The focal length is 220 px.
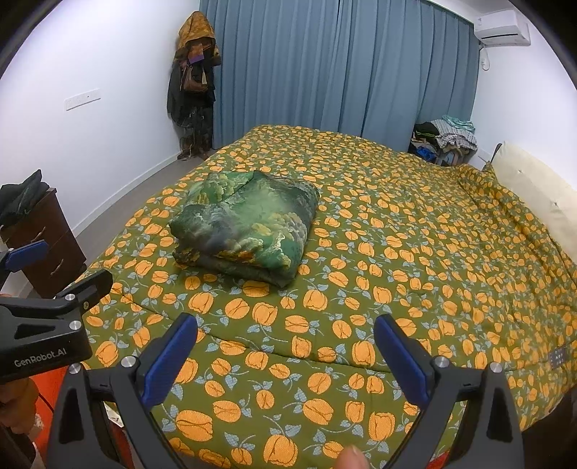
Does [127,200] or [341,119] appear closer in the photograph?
[127,200]

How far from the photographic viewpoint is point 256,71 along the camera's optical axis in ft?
5.994

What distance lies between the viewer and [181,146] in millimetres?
2210

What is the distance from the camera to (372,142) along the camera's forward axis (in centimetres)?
148.4

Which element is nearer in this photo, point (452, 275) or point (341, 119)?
point (452, 275)

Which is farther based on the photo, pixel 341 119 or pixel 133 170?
pixel 341 119

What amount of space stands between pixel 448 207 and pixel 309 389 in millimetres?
1016

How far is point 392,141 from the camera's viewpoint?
1992mm

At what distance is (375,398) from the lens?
0.260 meters

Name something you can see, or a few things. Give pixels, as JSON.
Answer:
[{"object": "air conditioner", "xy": [503, 28]}]

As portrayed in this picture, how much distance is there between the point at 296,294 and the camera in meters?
0.409

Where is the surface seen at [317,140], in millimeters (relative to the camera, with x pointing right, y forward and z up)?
(214, 1304, 708)

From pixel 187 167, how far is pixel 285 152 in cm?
148.3

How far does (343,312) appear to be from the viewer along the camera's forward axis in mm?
385

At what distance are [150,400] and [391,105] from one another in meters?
2.587

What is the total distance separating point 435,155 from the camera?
1860 millimetres

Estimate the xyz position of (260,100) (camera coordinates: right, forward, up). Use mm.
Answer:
(-263, 2042, 1648)

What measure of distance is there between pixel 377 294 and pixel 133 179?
2178 mm
